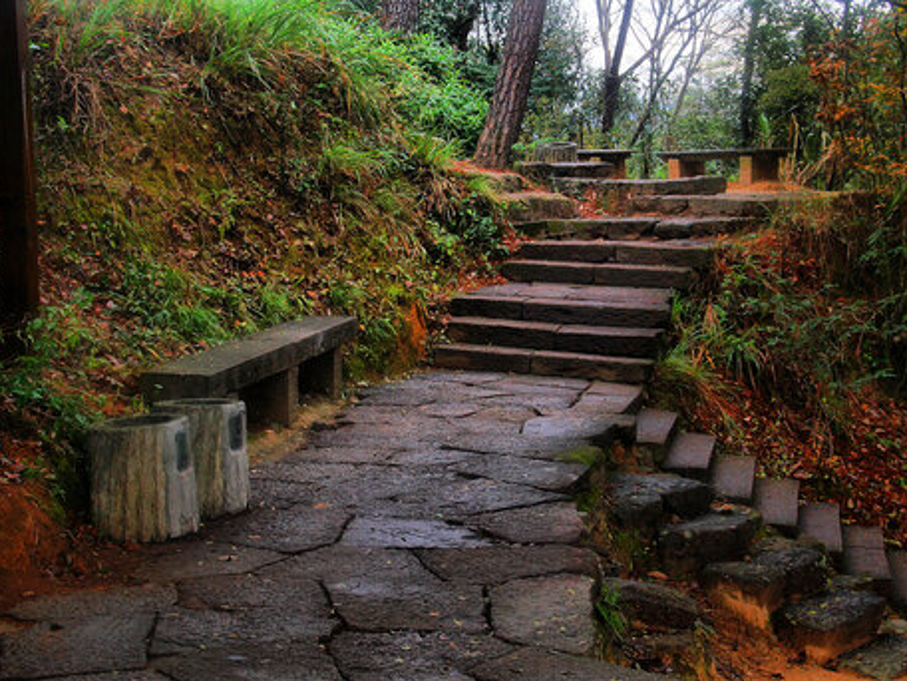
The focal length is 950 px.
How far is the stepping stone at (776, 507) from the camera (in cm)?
589.1
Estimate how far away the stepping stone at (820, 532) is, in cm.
596.9
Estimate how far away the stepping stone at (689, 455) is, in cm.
585.4
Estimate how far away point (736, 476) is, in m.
5.863
